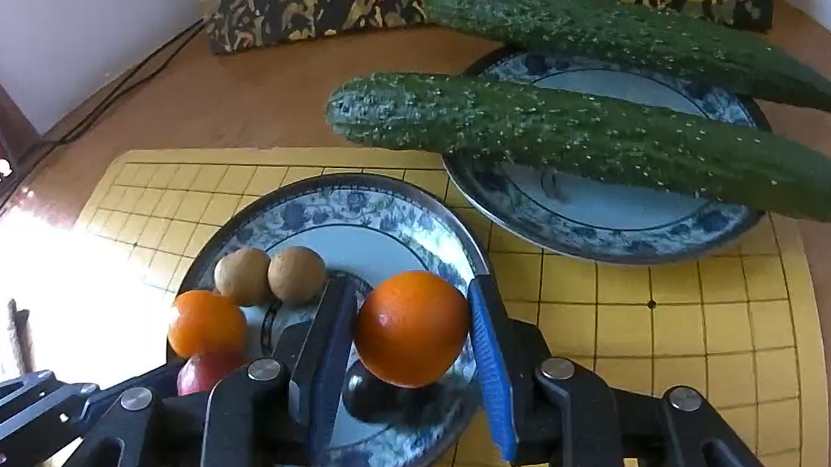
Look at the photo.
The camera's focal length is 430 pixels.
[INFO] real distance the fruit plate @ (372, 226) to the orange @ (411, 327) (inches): 3.8
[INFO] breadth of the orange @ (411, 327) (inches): 1.1
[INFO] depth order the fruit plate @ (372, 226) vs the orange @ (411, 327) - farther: fruit plate
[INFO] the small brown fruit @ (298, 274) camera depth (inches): 6.7
